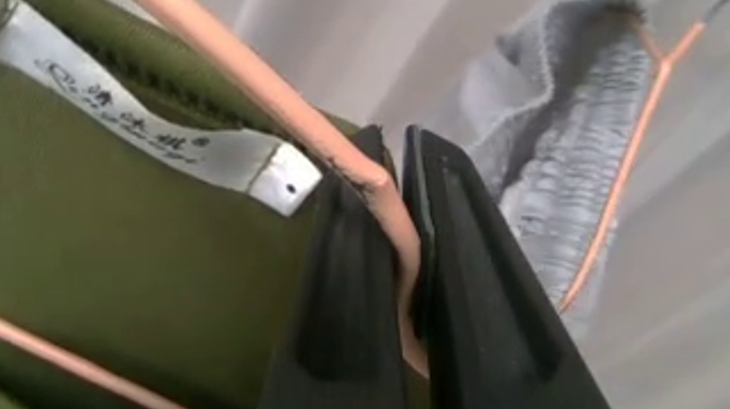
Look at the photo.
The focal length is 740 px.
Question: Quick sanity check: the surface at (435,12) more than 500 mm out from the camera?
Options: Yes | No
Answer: Yes

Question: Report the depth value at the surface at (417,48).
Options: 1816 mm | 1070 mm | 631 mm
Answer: 1070 mm

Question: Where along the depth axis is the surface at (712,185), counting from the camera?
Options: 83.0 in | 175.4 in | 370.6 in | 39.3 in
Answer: 39.3 in

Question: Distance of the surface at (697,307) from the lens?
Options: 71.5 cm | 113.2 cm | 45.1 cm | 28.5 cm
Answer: 113.2 cm

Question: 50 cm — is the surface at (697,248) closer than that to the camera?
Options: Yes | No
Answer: No

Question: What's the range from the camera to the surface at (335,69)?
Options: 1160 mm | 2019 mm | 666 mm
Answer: 1160 mm

